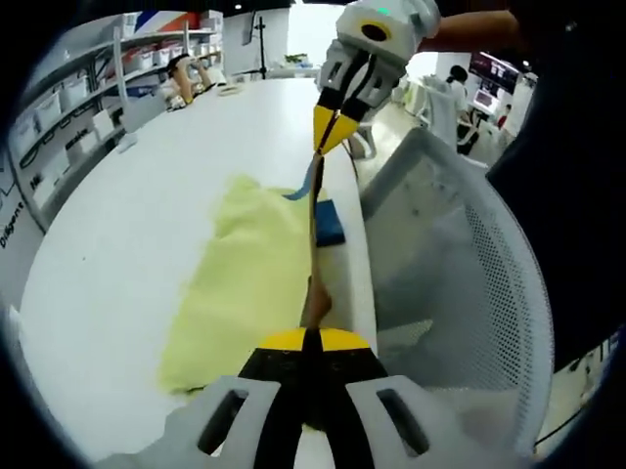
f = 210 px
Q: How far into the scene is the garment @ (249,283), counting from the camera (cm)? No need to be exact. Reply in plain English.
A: The garment @ (249,283) has a depth from the camera of 25 centimeters.
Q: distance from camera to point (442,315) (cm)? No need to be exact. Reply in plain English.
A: Seen from the camera, point (442,315) lies at a depth of 18 centimeters.
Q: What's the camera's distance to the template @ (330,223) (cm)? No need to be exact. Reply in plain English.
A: The distance between the lens and the template @ (330,223) is 32 centimeters.
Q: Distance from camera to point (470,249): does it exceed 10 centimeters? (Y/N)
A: Y.
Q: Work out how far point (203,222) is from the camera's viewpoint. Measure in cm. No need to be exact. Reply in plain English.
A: Point (203,222) is at a depth of 31 centimeters.
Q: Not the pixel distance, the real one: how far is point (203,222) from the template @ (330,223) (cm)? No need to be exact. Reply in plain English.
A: distance from point (203,222) to the template @ (330,223) is roughly 21 centimeters
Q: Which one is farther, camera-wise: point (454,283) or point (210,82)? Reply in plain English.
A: Of point (454,283) and point (210,82), the more remote from the camera is point (210,82).
